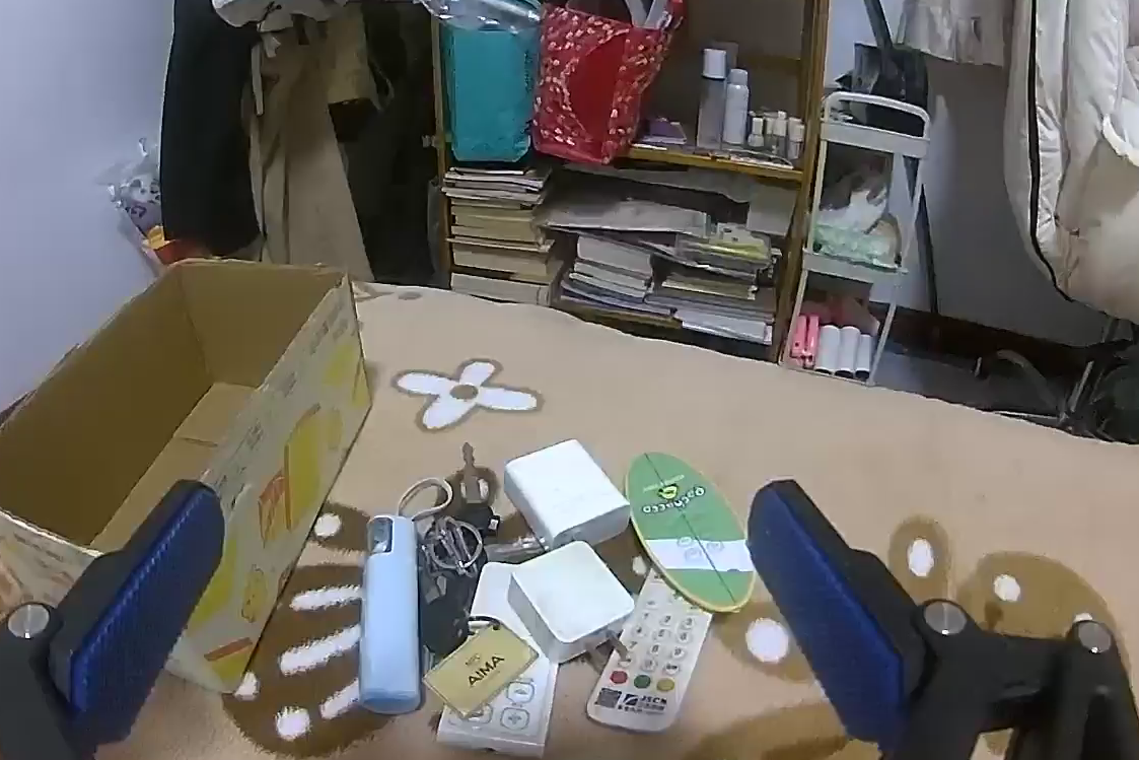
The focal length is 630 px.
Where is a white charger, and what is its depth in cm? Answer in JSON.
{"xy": [565, 494], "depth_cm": 34.3}
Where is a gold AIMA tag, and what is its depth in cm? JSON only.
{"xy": [479, 667], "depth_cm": 25.9}
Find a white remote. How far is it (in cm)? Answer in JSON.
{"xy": [646, 657], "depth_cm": 25.7}
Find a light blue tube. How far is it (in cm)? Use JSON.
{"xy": [387, 616], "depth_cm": 27.7}
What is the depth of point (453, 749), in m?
0.234
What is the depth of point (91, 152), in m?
1.058
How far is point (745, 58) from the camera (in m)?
1.093
